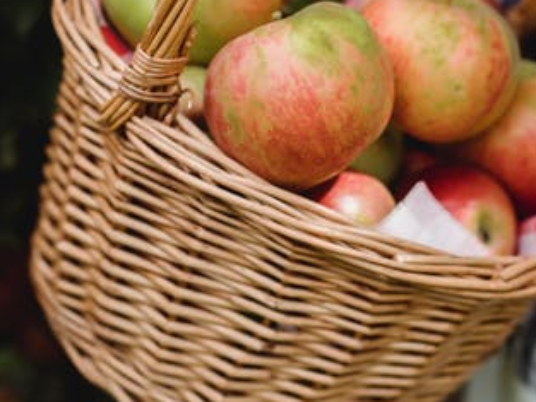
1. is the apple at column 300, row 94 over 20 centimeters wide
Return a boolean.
false
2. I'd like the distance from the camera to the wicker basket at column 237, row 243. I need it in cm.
78.7 centimeters
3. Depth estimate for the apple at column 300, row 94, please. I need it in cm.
78.1 centimeters
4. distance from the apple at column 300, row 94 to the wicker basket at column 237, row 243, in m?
0.068 meters
